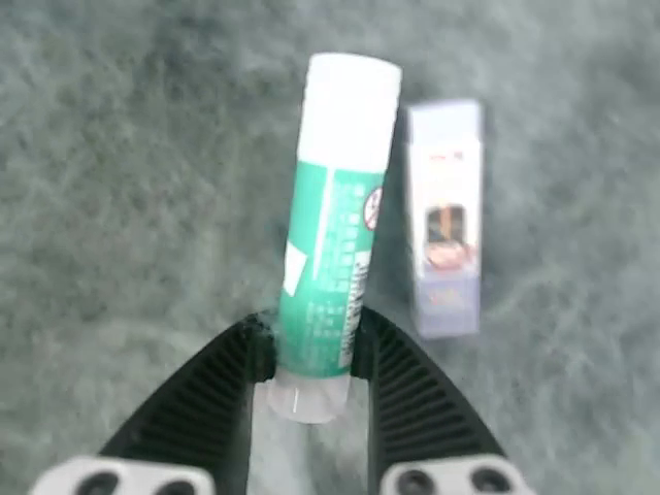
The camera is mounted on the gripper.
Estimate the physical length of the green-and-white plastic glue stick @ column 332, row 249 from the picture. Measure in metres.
0.088 m.

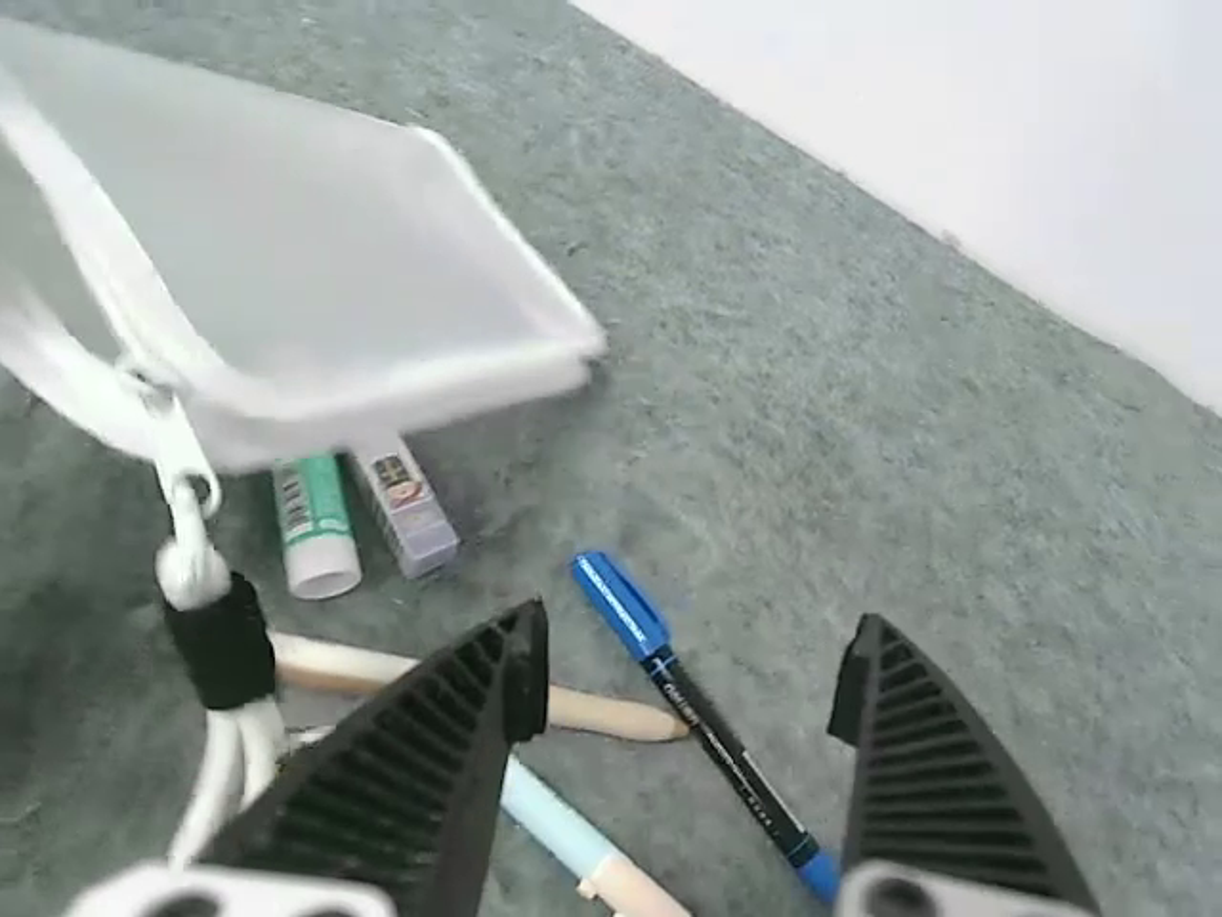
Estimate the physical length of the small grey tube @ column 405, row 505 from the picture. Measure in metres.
0.044 m.

